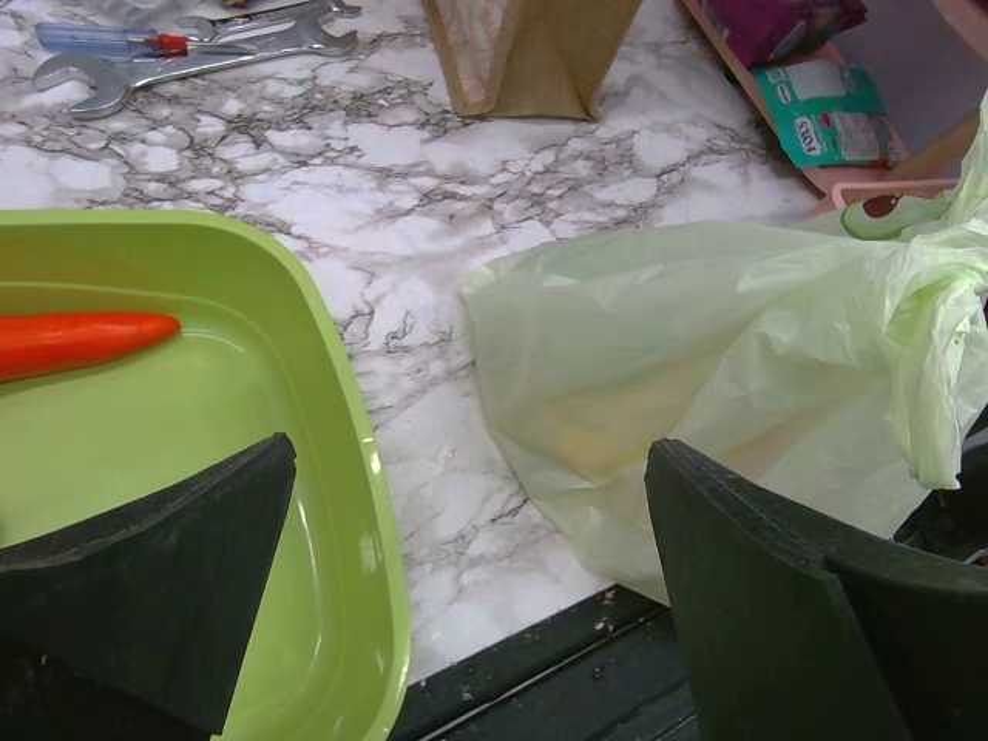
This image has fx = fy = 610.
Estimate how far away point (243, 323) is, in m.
0.353
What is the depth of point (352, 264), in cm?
41.3
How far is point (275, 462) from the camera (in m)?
0.135
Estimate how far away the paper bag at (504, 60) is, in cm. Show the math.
True span ≈ 14.4 cm
Edges: (440, 60), (612, 60)
Span in pixels = 612 - 440 = 172 px
Distance from the camera = focal length · true span / span in pixels = 610 · 14.4 / 172 = 51.1 cm
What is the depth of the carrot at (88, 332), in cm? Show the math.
True span ≈ 2.7 cm
Edges: (87, 314), (91, 365)
Span in pixels = √((91 - 87)² + (365 - 314)²) = 51 px
Distance from the camera = focal length · true span / span in pixels = 610 · 2.7 / 51 = 32.3 cm
